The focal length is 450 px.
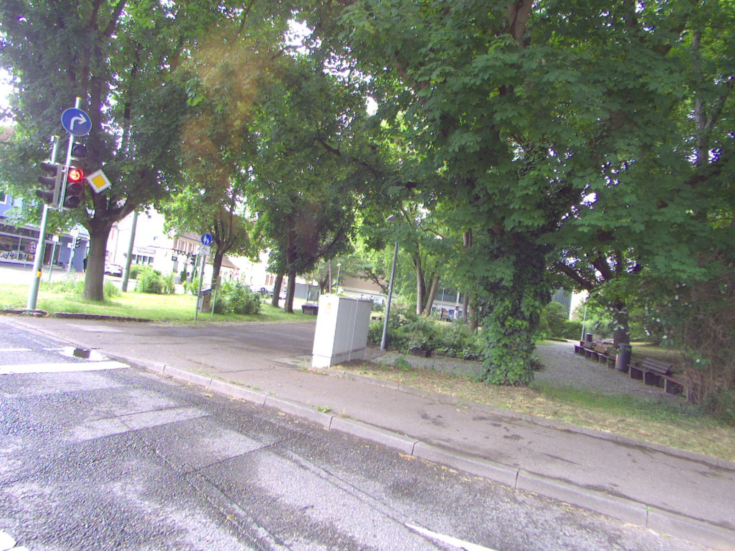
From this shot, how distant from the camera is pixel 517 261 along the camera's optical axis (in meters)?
8.38

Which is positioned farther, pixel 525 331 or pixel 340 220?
pixel 340 220

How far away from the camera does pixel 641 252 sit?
654cm

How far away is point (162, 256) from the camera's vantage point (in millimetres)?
53968

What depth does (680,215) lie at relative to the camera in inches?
230

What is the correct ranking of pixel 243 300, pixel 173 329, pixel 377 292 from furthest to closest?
pixel 377 292
pixel 243 300
pixel 173 329

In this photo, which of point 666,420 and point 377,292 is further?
point 377,292

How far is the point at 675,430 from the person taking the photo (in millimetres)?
6697

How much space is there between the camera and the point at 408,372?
352 inches

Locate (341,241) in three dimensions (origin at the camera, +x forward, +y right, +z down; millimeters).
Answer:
(28327, -1646, -2039)

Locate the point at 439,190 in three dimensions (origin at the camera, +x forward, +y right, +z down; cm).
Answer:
(784, 124, -140)

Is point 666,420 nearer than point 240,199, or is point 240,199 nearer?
point 666,420

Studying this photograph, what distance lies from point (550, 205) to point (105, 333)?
368 inches

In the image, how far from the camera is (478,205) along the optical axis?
24.7ft

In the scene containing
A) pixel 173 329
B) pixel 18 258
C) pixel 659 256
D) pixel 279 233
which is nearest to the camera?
pixel 659 256

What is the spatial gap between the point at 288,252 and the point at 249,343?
1545cm

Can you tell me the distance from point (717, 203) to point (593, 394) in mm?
4751

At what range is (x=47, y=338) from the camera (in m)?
8.06

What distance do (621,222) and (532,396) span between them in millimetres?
3143

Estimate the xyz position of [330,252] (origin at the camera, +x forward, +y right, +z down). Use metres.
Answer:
(26.24, -2.12, -1.26)

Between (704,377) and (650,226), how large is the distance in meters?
3.24

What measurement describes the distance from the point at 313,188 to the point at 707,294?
1007 centimetres

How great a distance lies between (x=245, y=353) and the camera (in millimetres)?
9479
